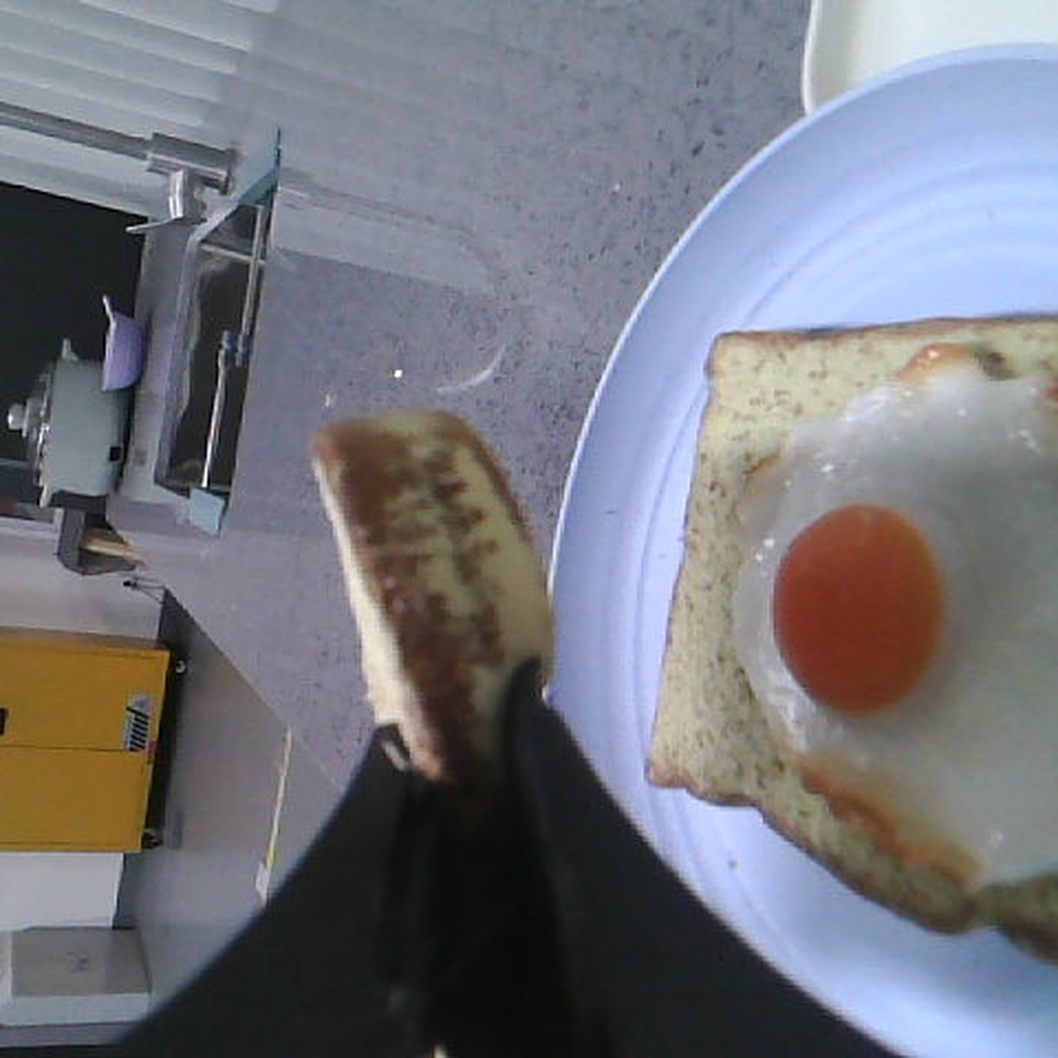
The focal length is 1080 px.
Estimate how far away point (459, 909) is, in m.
0.095
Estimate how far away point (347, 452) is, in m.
0.111
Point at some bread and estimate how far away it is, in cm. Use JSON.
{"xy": [426, 563], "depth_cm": 10.6}
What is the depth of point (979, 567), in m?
0.152
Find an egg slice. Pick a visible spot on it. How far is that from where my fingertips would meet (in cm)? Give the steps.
Where the fingertips would meet: at (473, 799), depth ~ 11.7 cm
Egg slice: at (900, 640), depth ~ 16.2 cm
Ahead = object depth - fingertip depth = 16.2 - 11.7 = 4.5 cm
Right of the fingertips ~ 6.4 cm
Down from the fingertips ~ -1.2 cm
Distance = sqrt(ahead**2 + right**2 + down**2) = sqrt(4.5**2 + 6.4**2 + (-1.2)**2) = 7.9 cm
